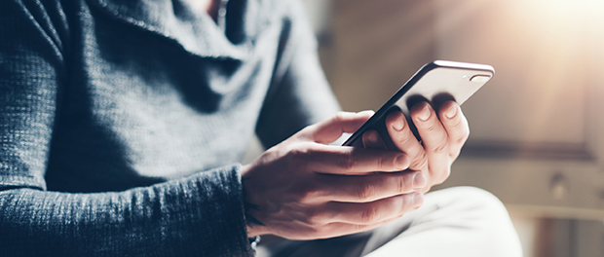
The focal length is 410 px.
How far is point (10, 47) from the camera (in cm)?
36.4
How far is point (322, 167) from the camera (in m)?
0.351
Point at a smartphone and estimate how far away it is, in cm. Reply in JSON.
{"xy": [431, 91], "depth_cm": 34.8}
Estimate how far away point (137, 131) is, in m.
0.458
